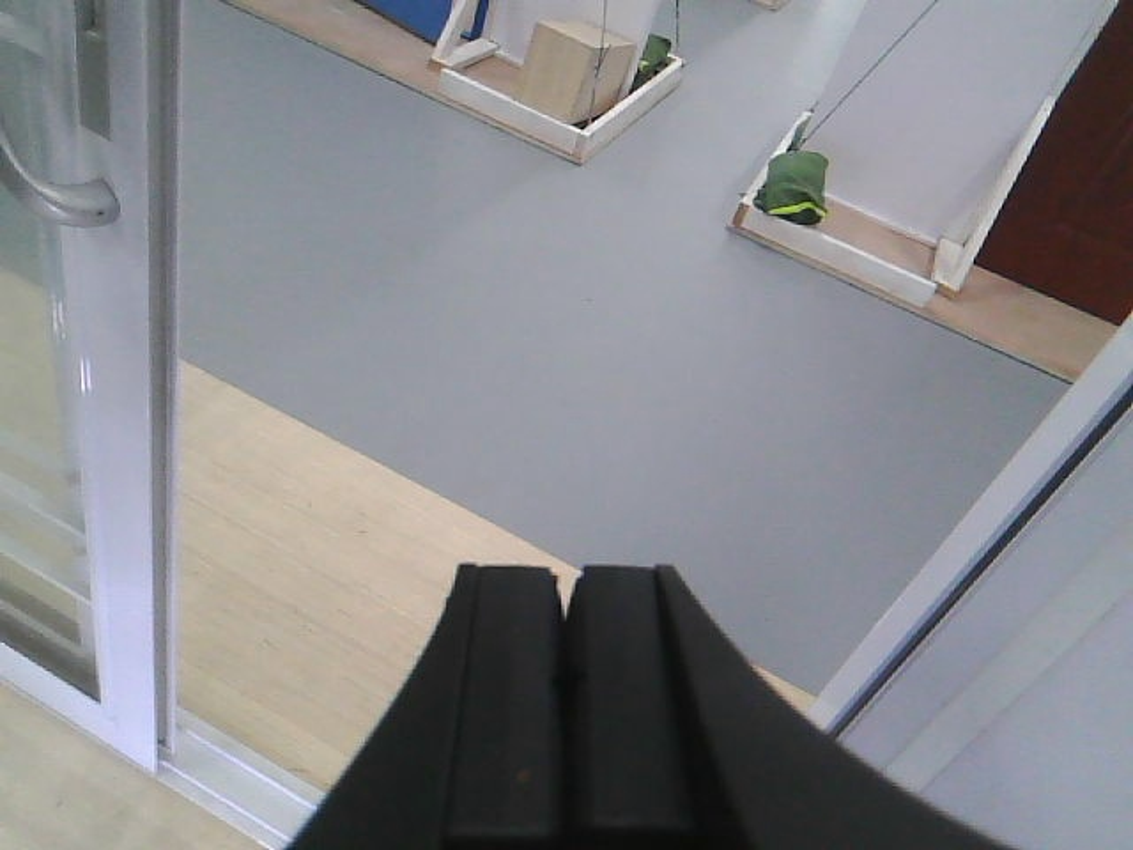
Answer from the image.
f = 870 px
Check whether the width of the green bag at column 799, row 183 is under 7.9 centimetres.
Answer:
Nope
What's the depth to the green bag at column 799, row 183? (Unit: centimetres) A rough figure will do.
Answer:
271 centimetres
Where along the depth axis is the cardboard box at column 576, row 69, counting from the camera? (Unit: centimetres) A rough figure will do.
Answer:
275 centimetres
